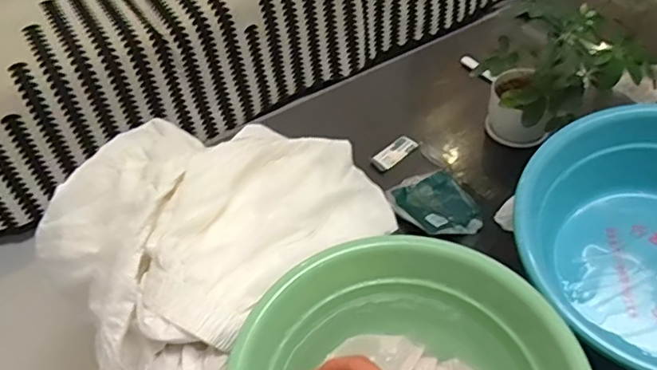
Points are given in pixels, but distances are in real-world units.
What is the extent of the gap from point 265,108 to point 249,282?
984mm

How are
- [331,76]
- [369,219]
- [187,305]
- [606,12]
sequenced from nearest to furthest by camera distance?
[187,305] < [369,219] < [606,12] < [331,76]

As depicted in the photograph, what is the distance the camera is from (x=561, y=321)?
0.582 meters

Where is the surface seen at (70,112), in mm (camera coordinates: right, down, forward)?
(-582, -165, 1251)

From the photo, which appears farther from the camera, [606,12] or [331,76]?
[331,76]

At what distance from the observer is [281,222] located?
725mm

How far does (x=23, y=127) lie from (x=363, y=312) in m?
0.920

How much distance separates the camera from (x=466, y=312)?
656 mm

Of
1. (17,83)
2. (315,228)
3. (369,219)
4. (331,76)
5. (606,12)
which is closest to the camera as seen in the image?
(315,228)

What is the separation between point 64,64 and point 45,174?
26.4 cm

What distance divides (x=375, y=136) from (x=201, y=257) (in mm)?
721

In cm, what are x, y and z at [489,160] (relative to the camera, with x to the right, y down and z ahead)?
(26.6, -4.0, 91.4)

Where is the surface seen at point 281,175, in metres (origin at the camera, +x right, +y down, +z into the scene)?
(-0.066, -0.013, 0.769)

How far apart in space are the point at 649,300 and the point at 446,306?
283 mm

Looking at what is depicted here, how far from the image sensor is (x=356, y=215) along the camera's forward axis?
79.0 centimetres

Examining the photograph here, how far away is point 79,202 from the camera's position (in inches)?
30.07

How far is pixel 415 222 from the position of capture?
2.595 feet

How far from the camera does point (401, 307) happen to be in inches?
26.76

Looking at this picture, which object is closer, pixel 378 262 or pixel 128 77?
pixel 378 262

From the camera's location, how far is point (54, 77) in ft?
3.968

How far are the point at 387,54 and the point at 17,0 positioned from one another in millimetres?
1001

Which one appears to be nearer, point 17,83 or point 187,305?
point 187,305

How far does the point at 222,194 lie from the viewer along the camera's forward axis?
73.2 cm
